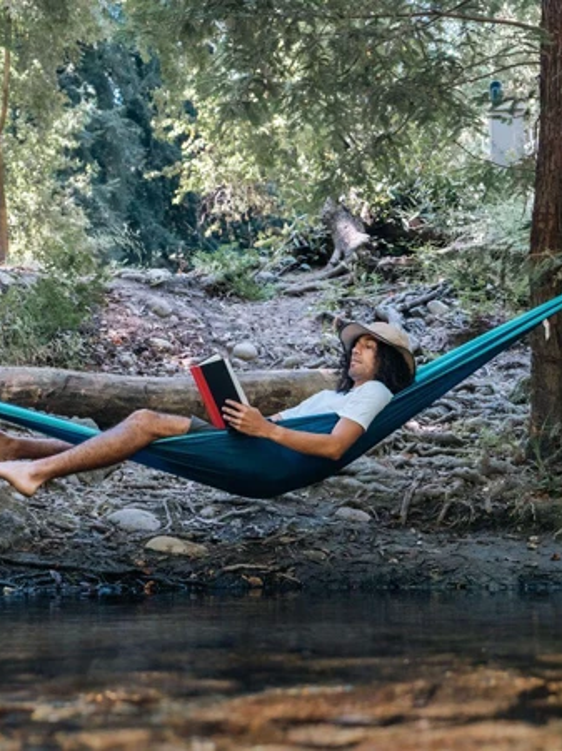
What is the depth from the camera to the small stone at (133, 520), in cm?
460.2
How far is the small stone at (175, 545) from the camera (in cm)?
427.0
